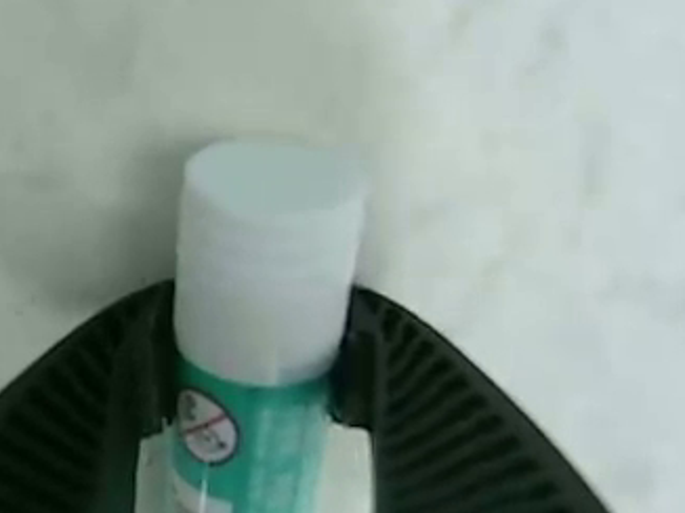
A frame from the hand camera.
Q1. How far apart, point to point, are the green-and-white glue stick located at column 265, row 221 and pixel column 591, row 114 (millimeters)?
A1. 55 millimeters.

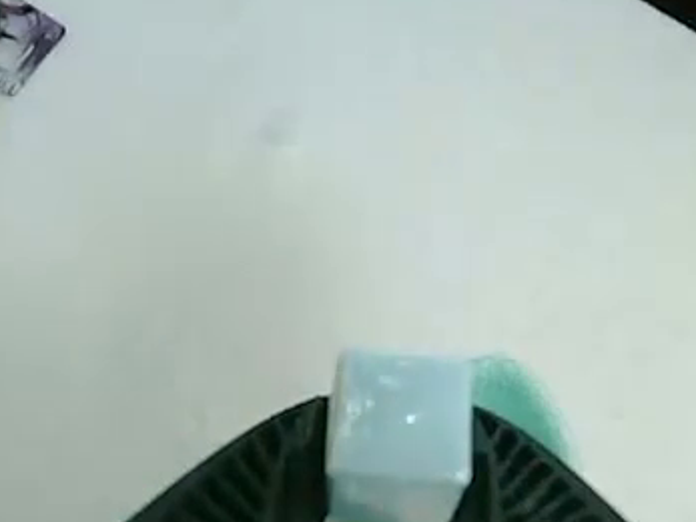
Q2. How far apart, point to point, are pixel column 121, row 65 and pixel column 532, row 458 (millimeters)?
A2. 381 millimeters.

